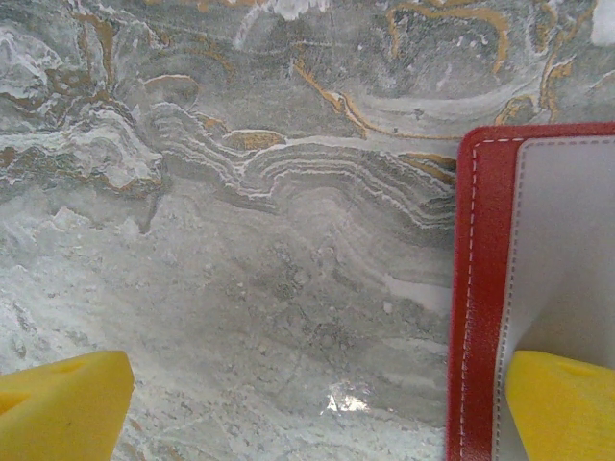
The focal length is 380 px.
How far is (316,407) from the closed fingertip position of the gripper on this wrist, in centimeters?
2.1

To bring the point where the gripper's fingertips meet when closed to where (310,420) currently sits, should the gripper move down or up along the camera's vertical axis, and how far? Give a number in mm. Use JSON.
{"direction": "down", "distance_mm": 19}

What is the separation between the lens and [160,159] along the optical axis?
0.352 ft

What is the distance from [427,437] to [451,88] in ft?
0.300

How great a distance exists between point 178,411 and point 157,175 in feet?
0.237

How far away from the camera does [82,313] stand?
0.118 metres

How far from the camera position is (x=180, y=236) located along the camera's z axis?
0.109m

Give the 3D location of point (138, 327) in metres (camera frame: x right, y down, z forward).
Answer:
(-0.053, 0.030, 0.115)

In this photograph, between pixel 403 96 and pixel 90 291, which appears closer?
pixel 403 96

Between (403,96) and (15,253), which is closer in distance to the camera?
(403,96)

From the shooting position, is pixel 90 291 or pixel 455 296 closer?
pixel 455 296

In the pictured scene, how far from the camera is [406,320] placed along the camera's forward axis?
99mm

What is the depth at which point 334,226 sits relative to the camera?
3.94 inches

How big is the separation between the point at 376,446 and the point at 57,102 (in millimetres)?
137

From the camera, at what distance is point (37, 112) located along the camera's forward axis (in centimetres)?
11.3

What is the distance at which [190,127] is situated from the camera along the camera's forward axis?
0.105 meters

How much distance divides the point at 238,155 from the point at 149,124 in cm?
2.8

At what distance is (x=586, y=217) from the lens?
0.084 m

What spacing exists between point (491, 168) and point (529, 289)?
3.0cm

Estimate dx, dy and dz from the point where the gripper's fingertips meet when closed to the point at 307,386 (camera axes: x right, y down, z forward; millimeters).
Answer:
(-3, 9, 14)

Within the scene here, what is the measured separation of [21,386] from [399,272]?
0.085 m

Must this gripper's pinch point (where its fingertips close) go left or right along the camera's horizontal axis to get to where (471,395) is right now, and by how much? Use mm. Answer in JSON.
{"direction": "right", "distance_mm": 39}

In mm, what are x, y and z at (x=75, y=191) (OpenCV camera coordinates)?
(-72, -12, 114)

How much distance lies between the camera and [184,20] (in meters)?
0.102

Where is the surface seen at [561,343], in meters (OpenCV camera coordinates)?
(0.060, 0.027, 0.090)
